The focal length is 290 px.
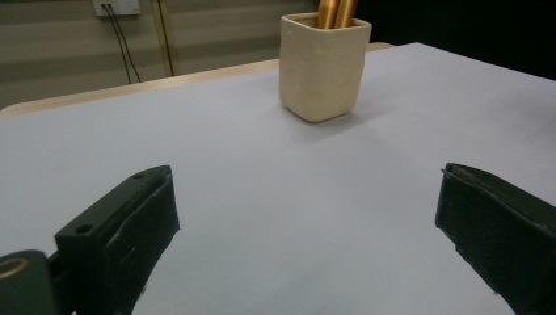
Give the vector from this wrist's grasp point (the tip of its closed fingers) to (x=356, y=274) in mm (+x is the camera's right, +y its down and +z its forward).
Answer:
(42, 70, 74)

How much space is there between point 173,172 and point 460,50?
105.8 centimetres

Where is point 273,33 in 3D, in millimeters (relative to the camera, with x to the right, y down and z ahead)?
(-30, -727, 1662)

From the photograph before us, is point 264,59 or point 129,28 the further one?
point 264,59

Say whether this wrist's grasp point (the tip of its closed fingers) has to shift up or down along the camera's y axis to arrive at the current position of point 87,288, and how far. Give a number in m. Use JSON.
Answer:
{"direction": "down", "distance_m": 0.020}

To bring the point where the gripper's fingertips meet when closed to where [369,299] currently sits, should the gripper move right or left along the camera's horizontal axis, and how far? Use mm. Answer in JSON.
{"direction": "right", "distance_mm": 46}

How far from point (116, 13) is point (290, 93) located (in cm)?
118.0

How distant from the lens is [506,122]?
14.42 inches

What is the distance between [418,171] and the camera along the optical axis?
279 mm

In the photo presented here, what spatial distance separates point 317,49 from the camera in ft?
0.943

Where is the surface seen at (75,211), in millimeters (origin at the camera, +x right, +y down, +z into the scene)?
(-159, 42, 221)

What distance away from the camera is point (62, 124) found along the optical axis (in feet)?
1.073

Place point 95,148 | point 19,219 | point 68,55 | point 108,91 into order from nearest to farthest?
point 19,219 → point 95,148 → point 108,91 → point 68,55

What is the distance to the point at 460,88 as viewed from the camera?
1.486 feet

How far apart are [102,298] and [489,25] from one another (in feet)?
3.753

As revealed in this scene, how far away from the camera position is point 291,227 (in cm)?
21.8

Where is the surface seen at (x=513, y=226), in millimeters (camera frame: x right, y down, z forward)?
(55, 16, 66)

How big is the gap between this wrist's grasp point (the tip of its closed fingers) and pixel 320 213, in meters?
0.125

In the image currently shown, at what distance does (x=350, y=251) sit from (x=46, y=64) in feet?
4.653

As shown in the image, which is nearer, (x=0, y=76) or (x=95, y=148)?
(x=95, y=148)

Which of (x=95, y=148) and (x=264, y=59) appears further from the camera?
(x=264, y=59)

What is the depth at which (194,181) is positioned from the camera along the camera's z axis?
0.256 metres

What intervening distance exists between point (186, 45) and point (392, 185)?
1416mm

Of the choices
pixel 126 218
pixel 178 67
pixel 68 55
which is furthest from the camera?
pixel 178 67

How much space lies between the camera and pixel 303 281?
0.183 m

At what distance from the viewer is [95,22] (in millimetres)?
1151

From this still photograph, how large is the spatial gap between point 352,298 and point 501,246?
12.4 cm
